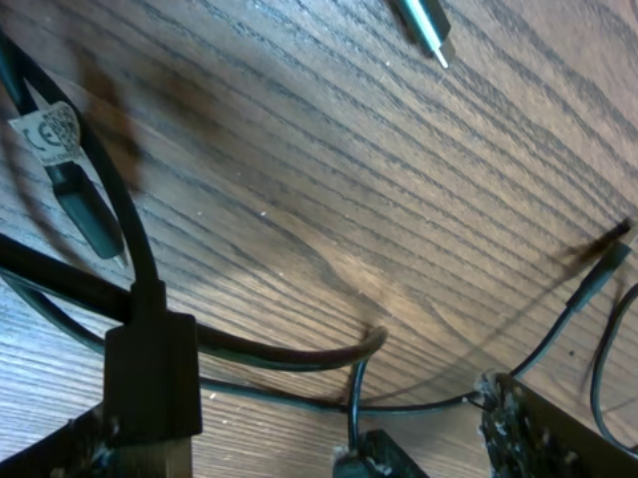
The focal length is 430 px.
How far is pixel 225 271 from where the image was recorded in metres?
0.147

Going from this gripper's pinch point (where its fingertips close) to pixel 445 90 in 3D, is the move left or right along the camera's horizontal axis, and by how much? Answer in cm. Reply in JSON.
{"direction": "right", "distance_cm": 3.6}

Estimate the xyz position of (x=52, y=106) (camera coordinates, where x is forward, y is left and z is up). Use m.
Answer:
(0.095, 0.058, 0.029)

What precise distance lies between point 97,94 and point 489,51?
11.1 centimetres

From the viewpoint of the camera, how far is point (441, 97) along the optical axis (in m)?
0.133

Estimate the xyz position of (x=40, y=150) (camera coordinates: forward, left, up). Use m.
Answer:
(0.095, 0.060, 0.019)

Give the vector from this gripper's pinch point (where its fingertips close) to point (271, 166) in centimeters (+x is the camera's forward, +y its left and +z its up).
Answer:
(3.5, 1.7, 5.6)

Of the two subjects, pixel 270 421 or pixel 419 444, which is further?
pixel 419 444

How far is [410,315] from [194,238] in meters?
0.099

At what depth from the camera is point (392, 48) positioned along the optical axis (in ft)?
0.397

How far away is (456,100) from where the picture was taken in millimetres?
135

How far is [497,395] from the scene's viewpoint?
3.55 inches

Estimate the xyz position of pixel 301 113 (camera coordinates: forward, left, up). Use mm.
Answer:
(124, 5, 36)

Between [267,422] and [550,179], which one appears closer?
[550,179]

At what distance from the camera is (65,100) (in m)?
0.103

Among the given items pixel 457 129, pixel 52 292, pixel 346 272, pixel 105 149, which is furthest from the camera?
pixel 346 272

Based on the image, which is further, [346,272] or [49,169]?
[346,272]

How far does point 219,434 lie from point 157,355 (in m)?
0.130

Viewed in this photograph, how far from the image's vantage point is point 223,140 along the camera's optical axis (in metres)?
0.122

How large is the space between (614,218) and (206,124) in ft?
0.597

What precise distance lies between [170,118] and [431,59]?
0.249 feet

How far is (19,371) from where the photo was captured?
146mm

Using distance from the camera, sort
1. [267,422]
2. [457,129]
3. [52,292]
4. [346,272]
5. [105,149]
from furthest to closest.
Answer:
[267,422] > [346,272] > [457,129] > [105,149] > [52,292]

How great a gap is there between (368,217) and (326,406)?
0.104 meters

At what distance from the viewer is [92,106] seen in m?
0.108

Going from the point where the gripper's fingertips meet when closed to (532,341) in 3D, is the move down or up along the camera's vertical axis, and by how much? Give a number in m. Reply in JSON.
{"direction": "down", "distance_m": 0.022}

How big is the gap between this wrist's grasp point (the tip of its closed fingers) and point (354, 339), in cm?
9.1
